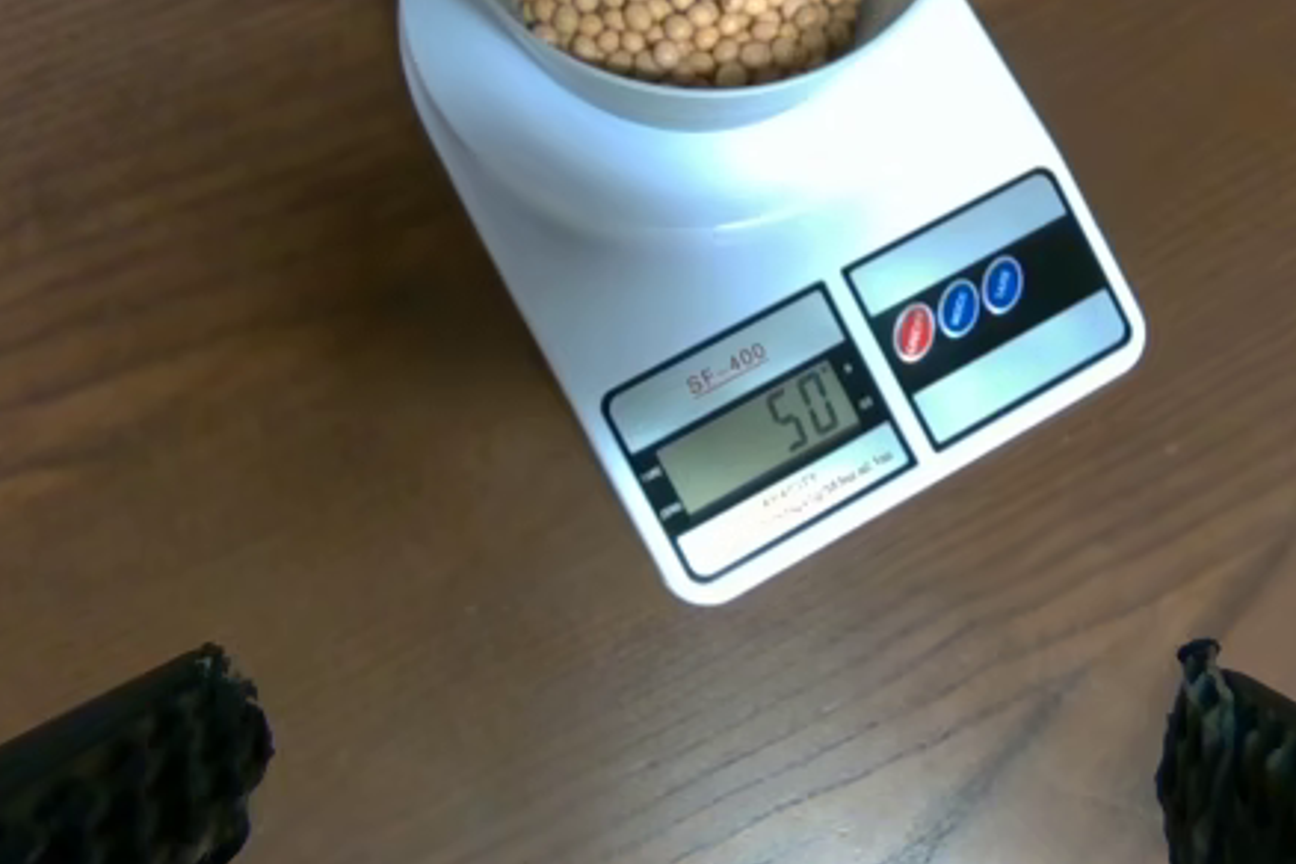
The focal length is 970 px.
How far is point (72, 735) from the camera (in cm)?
7.4
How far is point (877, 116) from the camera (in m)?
0.259
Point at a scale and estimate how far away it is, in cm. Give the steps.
Pixel: (821, 294)
Edge pixels: (506, 284), (982, 33)
Size in the image = sqrt((982 - 506)**2 + (284 - 33)**2) = 538 px
True size ~ 15.1 cm
Distance from the camera = focal length * true size / size in the image = 970 * 15.1 / 538 = 27.2 cm
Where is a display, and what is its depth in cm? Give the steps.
Pixel: (788, 424)
Edge pixels: (672, 479), (842, 394)
Size in the image = sqrt((842 - 672)**2 + (479 - 394)**2) = 190 px
True size ~ 5.0 cm
Distance from the camera = focal length * true size / size in the image = 970 * 5.0 / 190 = 25.5 cm
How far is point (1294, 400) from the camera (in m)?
0.286
